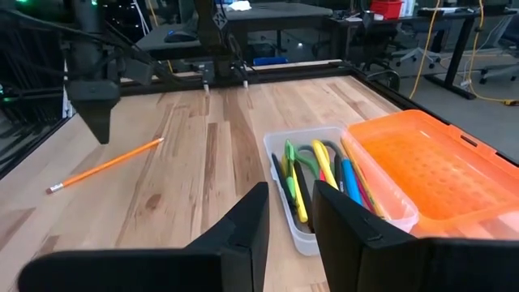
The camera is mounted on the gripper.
Question: How should I move, left or right, to get my gripper in line with the yellow pen at column 319, row 149?
A: right B: left
Answer: A: right

Question: What is the projected distance from the fingertips to the yellow pen at column 319, row 149 along the approach direction?
A: 0.120m B: 0.252m C: 0.174m D: 0.083m
Answer: B: 0.252m

